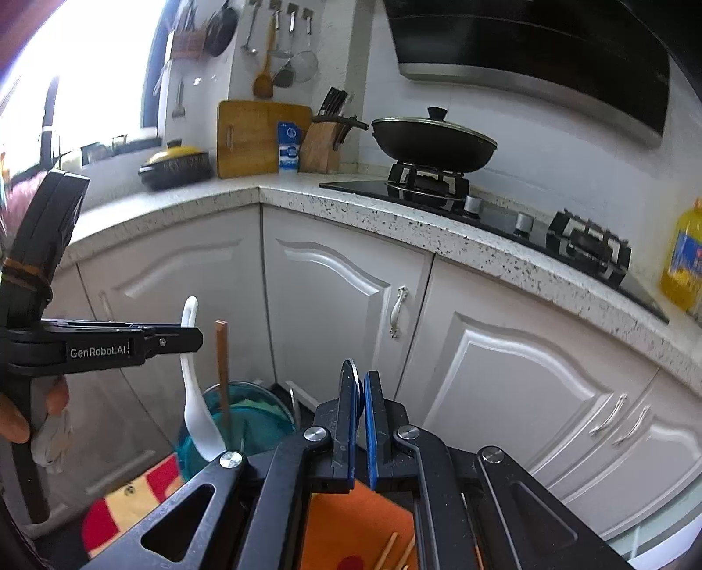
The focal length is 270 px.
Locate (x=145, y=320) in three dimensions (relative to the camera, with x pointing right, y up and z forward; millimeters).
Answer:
(-469, -21, 478)

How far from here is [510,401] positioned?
16.11 inches

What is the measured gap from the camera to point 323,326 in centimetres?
65.3

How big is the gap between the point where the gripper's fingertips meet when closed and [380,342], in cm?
42.7

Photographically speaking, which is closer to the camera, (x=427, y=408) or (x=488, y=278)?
(x=488, y=278)

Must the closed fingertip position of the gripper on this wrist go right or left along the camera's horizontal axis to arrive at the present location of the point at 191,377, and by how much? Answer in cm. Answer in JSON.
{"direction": "left", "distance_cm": 12.7}

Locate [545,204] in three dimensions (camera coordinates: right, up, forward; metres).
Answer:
(0.614, 0.340, 0.655)

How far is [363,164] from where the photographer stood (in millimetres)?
1005

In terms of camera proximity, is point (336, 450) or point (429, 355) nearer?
point (336, 450)

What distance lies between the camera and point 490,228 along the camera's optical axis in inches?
14.86

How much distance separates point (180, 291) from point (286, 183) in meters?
0.364

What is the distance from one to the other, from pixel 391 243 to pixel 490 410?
0.360 meters

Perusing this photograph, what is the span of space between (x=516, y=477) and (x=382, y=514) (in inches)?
11.22

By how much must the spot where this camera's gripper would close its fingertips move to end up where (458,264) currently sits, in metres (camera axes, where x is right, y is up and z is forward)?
(0.158, 0.107, 0.256)

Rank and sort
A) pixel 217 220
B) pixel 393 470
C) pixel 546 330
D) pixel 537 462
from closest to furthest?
pixel 393 470 → pixel 546 330 → pixel 537 462 → pixel 217 220

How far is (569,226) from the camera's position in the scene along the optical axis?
0.472 metres

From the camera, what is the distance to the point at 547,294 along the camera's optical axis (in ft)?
0.954

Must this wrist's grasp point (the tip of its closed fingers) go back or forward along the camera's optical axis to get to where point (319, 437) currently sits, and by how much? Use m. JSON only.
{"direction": "back", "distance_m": 0.051}

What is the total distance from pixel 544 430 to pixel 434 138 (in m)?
0.624

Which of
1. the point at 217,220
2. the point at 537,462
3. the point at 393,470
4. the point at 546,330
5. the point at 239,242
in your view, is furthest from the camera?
the point at 239,242

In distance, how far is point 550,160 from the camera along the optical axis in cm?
58.1

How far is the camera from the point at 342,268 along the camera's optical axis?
1.760 ft

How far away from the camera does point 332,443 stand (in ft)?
0.262

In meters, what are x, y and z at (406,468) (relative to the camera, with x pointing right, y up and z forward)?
(0.016, -0.046, 0.069)

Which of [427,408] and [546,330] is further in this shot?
[427,408]

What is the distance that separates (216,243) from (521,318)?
634 mm

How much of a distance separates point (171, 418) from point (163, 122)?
1045 mm
